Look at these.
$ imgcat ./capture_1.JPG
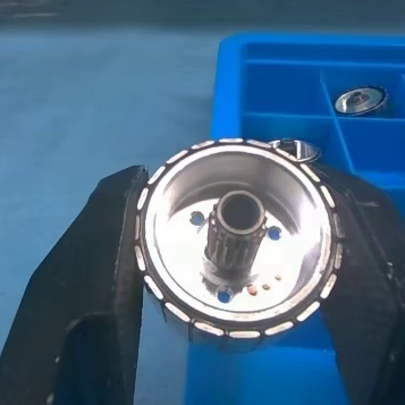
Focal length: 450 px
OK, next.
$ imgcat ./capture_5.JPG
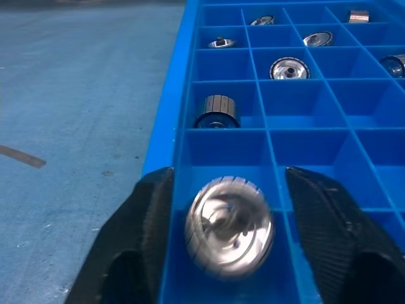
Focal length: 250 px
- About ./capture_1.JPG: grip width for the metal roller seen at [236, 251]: 37 millimetres
